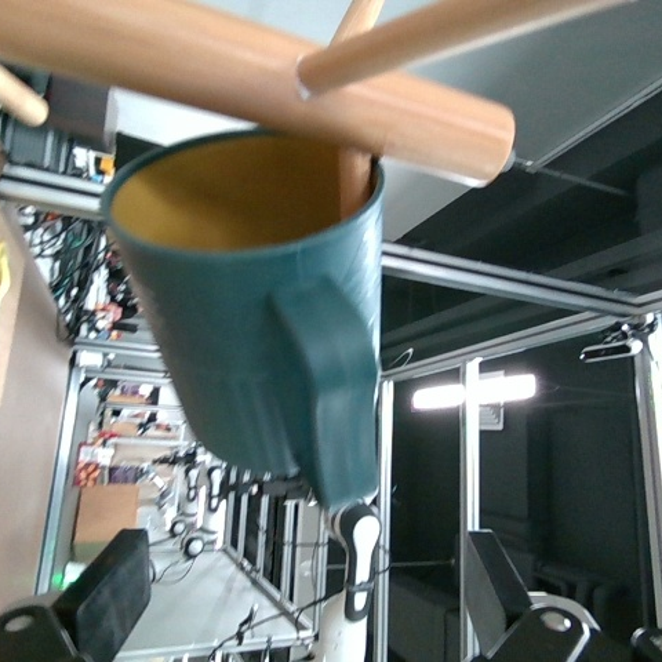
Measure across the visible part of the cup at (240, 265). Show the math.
True span: about 11.3 cm
Endpoints: (237, 466), (243, 131)
Span in pixels = sqrt((243 - 237)^2 + (466 - 131)^2) = 335 px
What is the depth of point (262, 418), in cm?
16.9
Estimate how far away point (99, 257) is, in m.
1.667
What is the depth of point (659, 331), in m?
1.062
